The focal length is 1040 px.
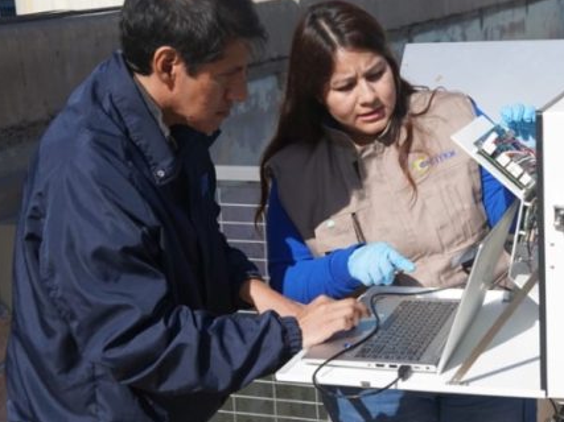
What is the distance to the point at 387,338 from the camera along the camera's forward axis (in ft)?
7.15

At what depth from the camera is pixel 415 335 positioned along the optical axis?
7.14 feet

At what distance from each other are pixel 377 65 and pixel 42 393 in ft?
3.47

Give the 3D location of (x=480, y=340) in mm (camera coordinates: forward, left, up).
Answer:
(2061, -395, -261)

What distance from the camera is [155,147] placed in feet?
6.51

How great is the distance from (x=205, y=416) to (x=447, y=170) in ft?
2.60

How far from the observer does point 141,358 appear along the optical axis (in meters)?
1.88

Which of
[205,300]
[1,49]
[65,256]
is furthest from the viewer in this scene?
[1,49]

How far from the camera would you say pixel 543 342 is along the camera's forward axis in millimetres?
1833

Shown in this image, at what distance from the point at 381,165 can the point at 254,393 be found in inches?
75.0

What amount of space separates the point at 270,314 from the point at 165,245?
239 mm

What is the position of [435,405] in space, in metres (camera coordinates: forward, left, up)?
(2.45, -0.36, -0.46)

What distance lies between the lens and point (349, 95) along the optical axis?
2.48m

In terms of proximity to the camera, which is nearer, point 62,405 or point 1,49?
point 62,405

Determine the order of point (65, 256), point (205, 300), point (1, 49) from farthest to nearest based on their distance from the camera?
point (1, 49)
point (205, 300)
point (65, 256)

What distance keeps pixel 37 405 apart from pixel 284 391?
6.80 feet

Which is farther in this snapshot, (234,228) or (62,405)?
(234,228)

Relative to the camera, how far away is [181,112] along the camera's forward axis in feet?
6.79

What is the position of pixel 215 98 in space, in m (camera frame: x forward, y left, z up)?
(2.06, 0.13, 0.22)

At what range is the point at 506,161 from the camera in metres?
2.09

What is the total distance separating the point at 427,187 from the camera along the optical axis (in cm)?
247

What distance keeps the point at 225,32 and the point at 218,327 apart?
0.55 meters

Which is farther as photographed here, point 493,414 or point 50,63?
point 50,63
